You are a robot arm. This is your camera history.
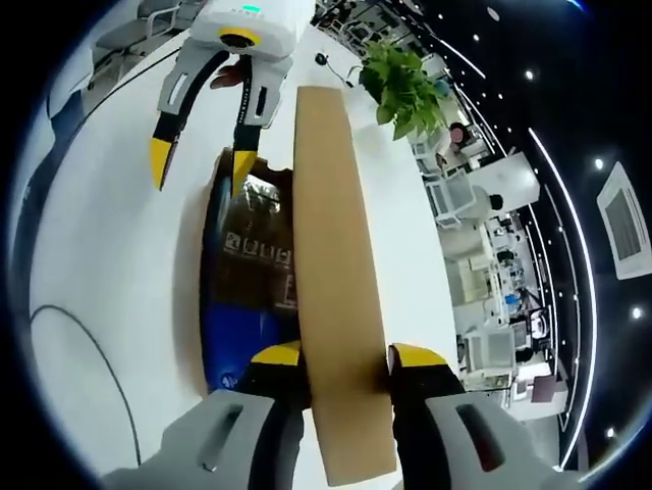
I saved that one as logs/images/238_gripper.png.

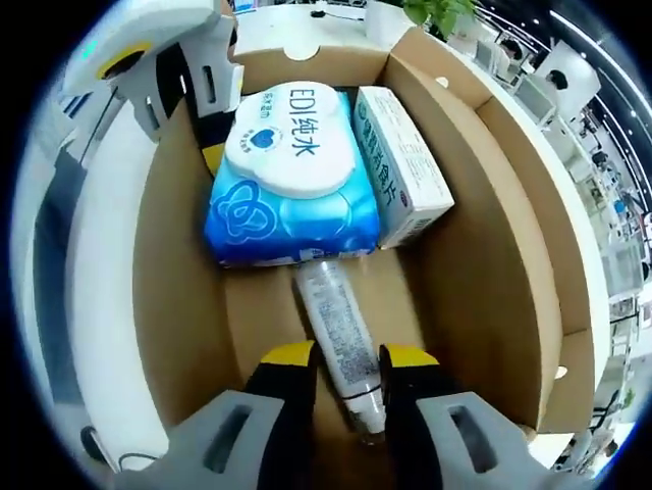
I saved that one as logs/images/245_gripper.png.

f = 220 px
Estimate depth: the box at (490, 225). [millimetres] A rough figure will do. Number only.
88
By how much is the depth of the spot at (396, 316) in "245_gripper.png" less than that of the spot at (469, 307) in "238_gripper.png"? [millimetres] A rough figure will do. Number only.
2295
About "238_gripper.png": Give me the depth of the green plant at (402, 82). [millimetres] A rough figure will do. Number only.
445
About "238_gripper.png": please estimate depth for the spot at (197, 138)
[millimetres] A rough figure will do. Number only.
261
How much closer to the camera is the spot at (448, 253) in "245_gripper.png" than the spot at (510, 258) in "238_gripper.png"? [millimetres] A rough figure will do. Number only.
4108
